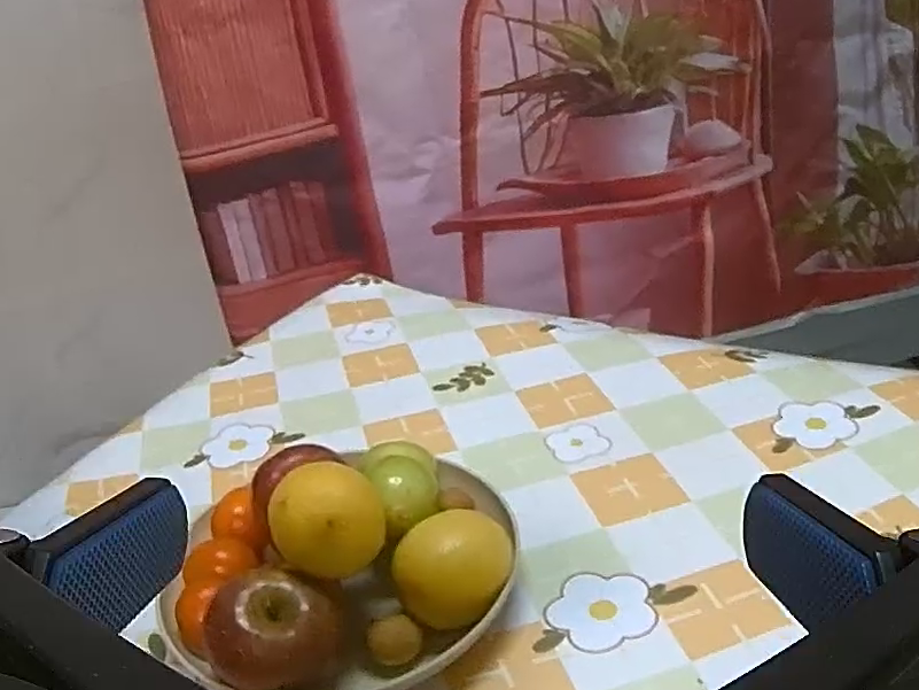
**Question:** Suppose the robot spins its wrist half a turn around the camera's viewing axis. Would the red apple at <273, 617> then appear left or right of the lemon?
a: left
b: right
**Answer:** b

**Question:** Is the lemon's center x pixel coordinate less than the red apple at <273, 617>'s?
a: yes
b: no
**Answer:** b

